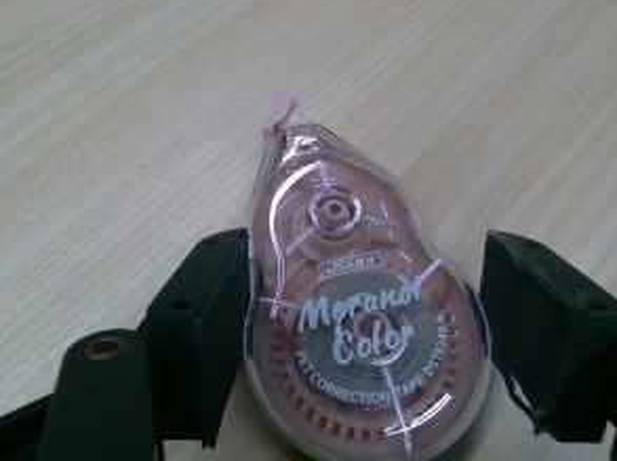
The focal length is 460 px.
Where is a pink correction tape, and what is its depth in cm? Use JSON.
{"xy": [367, 342], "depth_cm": 8.0}
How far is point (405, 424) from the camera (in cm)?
7.9
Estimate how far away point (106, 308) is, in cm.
10.9
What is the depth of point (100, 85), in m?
0.14
